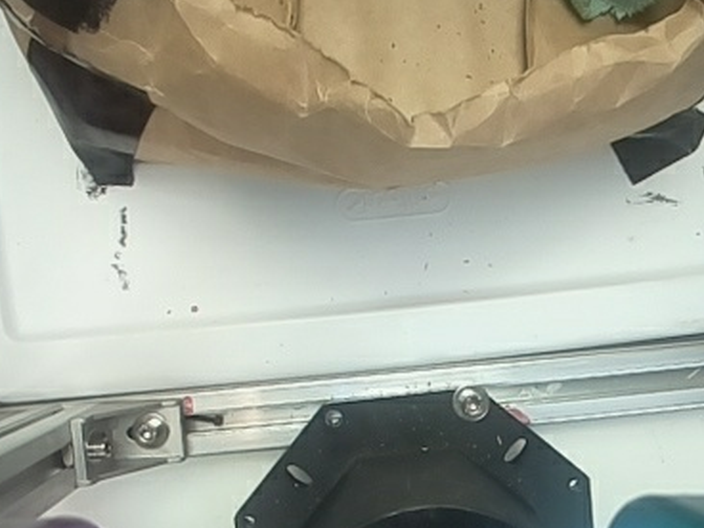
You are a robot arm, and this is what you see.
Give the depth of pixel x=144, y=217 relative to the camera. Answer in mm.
268 millimetres
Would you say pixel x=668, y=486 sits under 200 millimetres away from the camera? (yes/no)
No
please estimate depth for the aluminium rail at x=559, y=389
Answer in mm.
264 millimetres
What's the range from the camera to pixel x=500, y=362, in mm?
266 millimetres
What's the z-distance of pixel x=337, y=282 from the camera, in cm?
26.7 centimetres
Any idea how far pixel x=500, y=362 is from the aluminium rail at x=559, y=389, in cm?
2.7 centimetres
